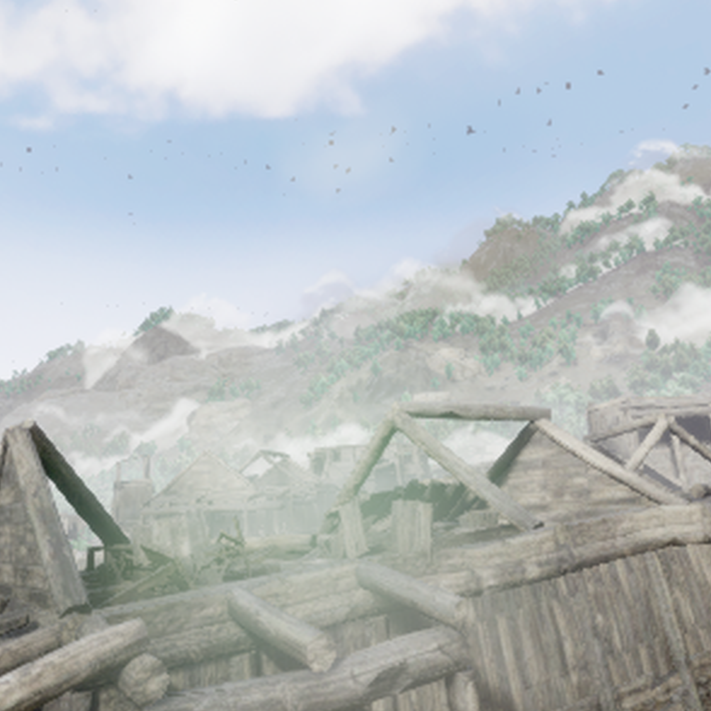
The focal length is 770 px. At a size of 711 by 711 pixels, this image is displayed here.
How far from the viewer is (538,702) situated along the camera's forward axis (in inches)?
583

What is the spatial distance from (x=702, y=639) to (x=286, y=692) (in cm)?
1120

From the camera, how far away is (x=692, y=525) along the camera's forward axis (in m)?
18.3

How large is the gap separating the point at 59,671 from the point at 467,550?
792cm

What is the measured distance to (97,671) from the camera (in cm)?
914

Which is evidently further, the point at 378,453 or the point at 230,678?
the point at 378,453

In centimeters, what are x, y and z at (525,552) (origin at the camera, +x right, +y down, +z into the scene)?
(319, 361, 1555)

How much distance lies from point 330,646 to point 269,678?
33.2 inches

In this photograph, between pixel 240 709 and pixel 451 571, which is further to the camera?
pixel 451 571

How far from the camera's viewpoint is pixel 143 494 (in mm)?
71222

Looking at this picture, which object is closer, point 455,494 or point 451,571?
point 451,571

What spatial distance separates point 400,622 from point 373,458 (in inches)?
308

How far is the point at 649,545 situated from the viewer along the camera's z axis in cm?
1731

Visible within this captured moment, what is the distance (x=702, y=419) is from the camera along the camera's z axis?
160 ft

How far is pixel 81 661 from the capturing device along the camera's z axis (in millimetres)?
9047

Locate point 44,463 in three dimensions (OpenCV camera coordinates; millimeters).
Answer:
(-6279, 2069, 15877)

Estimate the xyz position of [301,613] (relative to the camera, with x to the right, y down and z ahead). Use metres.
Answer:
(-0.87, 3.85, 12.64)

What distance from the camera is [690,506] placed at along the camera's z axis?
18.4 m

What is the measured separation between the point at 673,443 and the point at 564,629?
113 ft

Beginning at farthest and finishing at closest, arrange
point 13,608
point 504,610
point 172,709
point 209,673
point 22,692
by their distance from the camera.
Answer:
point 504,610 > point 13,608 > point 209,673 > point 172,709 > point 22,692

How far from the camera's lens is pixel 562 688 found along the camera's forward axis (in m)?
15.2

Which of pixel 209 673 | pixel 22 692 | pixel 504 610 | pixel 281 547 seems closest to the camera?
pixel 22 692

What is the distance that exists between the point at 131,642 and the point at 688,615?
12.6m
